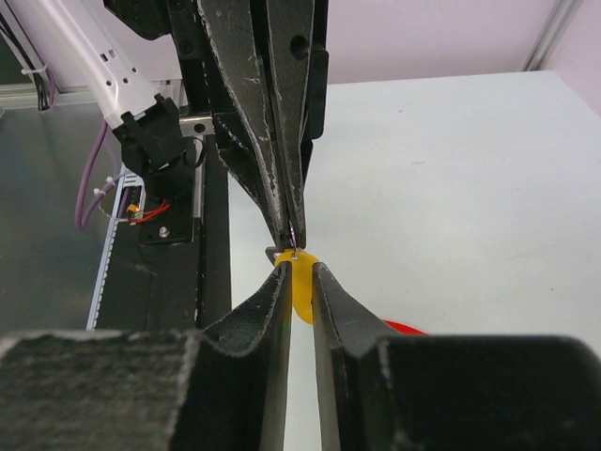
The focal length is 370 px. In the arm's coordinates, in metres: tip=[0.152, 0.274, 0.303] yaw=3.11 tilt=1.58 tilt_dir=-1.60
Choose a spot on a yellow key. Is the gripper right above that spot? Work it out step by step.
Yellow key: pixel (301, 260)
Spot straight below the gripper: (301, 276)
Gap right in the image ~ 0.000 m
Gap up in the image ~ 0.006 m
Image right, in the arm's axes = (cos(yaw), sin(yaw)) = (cos(3.11), sin(3.11)) = (-1.000, 0.032)
Image up, in the arm's axes = (-sin(yaw), cos(yaw)) = (-0.032, -1.000)
Move = gap right * image right + gap up * image up = 0.000 * (-1.000, 0.032) + 0.006 * (-0.032, -1.000) = (0.000, -0.006) m
Goal = tip + move = (0.152, 0.274) + (0.000, -0.006) = (0.152, 0.268) m
Distance to move = sqrt(0.000**2 + (-0.006)**2) = 0.006 m
Lined up (within 0.02 m)? 0.006 < 0.02, so yes
